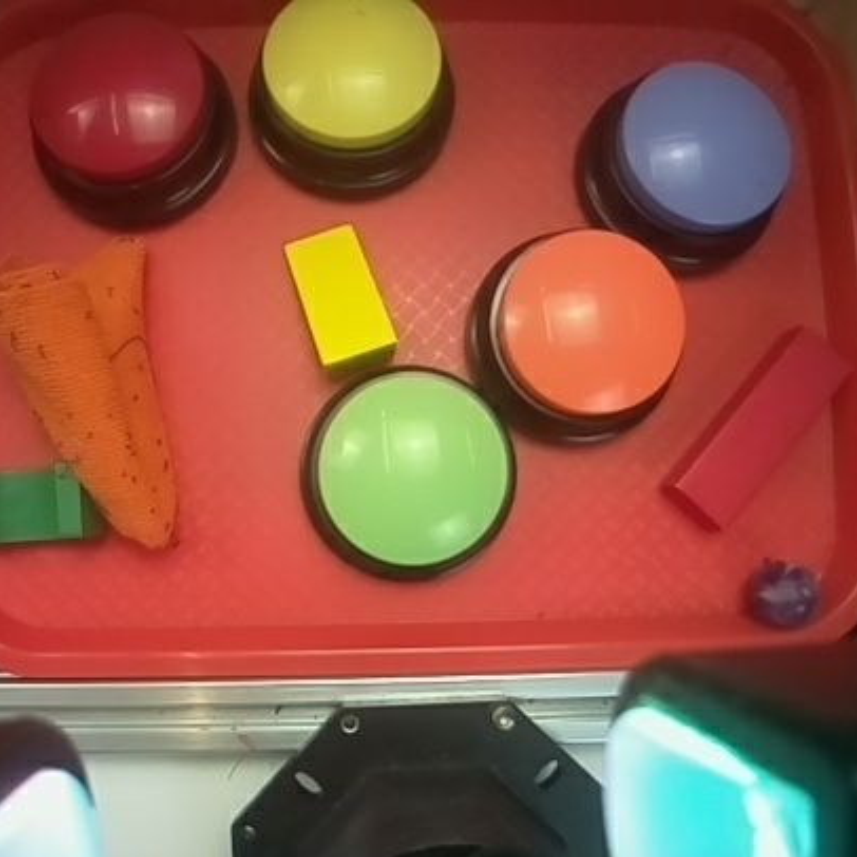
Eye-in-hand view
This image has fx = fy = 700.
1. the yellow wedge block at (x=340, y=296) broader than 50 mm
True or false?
false
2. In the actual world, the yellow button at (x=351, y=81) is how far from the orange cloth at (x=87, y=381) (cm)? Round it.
around 15 cm
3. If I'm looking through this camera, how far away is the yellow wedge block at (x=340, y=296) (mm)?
around 275 mm
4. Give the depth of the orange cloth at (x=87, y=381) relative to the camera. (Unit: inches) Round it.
around 9 in
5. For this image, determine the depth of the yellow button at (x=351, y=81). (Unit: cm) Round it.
around 26 cm
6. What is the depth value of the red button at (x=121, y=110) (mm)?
around 260 mm
